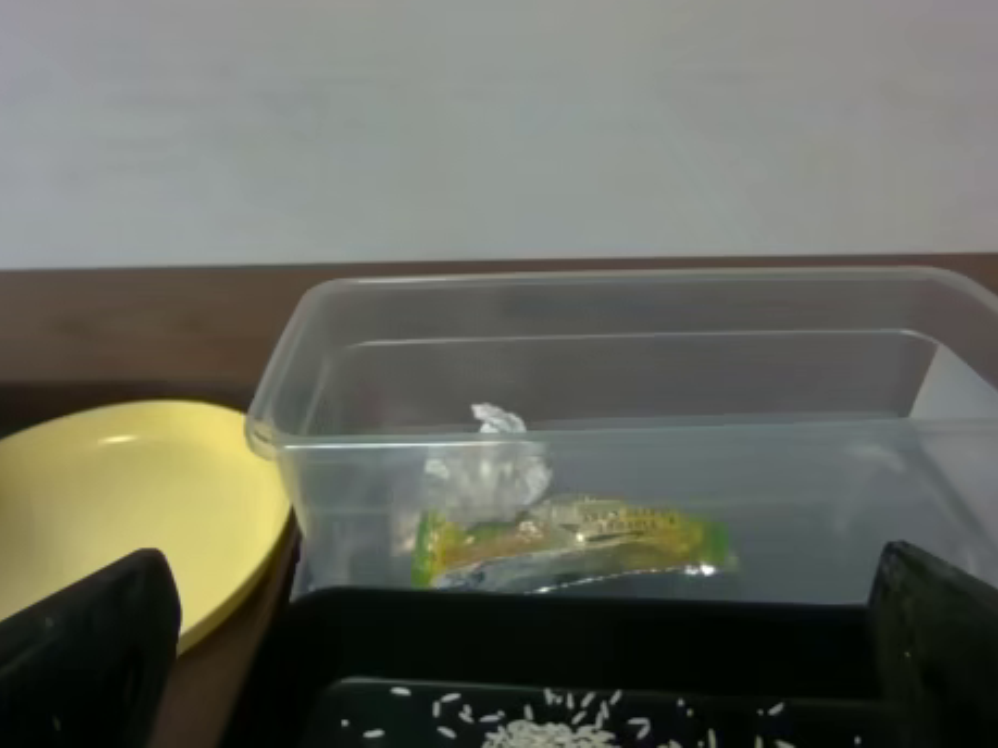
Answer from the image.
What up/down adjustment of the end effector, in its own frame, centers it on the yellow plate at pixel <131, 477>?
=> down 5.5 in
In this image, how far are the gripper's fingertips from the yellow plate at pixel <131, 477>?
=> roughly 13.3 in
